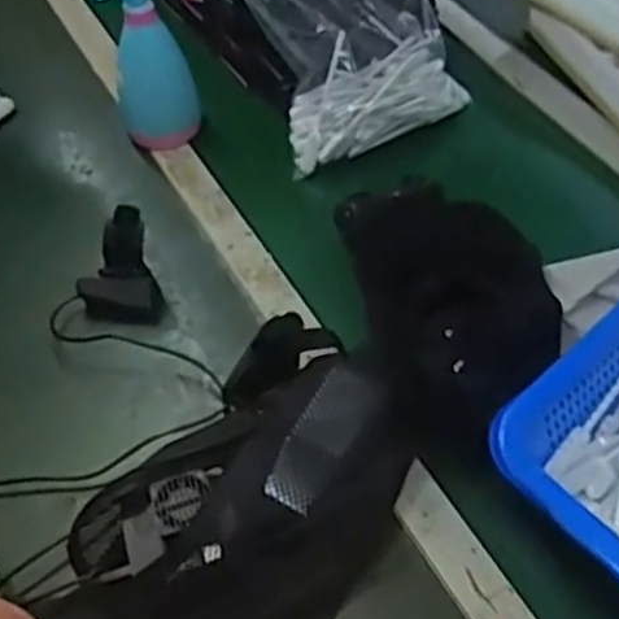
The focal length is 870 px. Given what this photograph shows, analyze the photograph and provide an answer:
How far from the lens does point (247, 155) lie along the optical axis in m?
1.087

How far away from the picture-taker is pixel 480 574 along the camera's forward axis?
2.045 ft

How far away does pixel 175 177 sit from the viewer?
3.001 ft

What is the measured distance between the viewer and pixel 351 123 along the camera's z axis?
878mm

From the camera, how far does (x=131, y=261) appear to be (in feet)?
2.540

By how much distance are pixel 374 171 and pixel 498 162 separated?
130 millimetres

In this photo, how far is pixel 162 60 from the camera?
0.940 metres

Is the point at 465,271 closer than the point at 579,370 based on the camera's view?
No

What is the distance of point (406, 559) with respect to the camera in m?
0.640

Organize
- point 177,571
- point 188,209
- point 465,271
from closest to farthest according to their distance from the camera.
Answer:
1. point 177,571
2. point 465,271
3. point 188,209

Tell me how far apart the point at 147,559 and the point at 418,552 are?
19.6 cm

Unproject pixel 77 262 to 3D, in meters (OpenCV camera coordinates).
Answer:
(-0.241, -0.049, 0.914)

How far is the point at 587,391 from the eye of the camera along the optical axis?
1.983 feet

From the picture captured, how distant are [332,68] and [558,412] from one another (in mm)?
436

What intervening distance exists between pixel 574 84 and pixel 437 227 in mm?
271

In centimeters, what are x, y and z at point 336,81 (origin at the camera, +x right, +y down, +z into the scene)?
(2.9, -23.6, 89.6)

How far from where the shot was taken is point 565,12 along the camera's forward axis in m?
0.931

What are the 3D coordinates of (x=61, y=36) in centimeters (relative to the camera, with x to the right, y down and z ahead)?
(-27.9, -30.8, 98.9)

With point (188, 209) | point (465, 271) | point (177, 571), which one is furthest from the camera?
point (188, 209)

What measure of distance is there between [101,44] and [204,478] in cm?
75.4

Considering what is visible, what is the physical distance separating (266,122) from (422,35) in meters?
0.231

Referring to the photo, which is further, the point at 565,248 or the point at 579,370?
the point at 565,248

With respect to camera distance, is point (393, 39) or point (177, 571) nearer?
point (177, 571)
